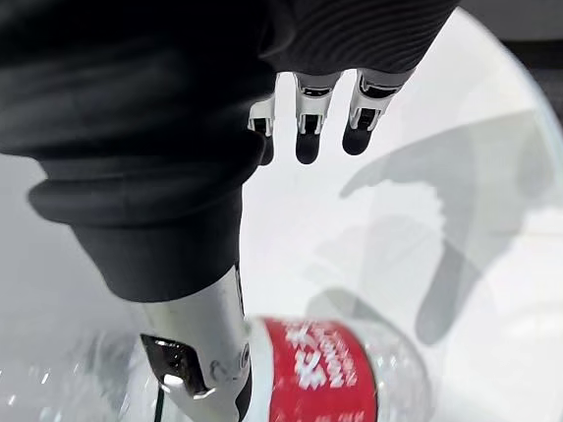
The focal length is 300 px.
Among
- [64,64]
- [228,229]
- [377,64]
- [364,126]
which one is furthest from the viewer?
[364,126]

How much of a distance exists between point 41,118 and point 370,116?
0.141 m

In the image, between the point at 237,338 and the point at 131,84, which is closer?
the point at 131,84

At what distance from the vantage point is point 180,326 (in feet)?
0.222

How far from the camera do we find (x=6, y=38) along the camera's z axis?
0.126ft

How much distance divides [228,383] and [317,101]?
0.438ft

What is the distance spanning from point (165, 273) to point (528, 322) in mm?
127

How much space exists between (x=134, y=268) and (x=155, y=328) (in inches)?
0.70

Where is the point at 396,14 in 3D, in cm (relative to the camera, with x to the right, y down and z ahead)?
(2.5, -4.3, 6.6)

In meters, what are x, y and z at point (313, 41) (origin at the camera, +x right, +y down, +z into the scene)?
(0.008, -0.040, 0.071)

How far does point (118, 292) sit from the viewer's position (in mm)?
63

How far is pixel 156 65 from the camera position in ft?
0.133

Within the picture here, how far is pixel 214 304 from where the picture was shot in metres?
0.070

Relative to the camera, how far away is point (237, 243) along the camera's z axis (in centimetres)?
7.3

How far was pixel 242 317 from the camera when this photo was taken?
0.082 metres

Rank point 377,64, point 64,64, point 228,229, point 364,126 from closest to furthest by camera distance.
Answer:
point 64,64
point 228,229
point 377,64
point 364,126

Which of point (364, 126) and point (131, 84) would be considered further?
point (364, 126)

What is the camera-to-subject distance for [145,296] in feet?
0.206

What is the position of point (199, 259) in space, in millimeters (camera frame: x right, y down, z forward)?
(-17, 10, 63)

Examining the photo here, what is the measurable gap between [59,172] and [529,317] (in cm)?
14.9

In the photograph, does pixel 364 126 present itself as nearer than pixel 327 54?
No

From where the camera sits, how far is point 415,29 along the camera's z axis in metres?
0.073

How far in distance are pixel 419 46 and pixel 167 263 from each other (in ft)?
0.278
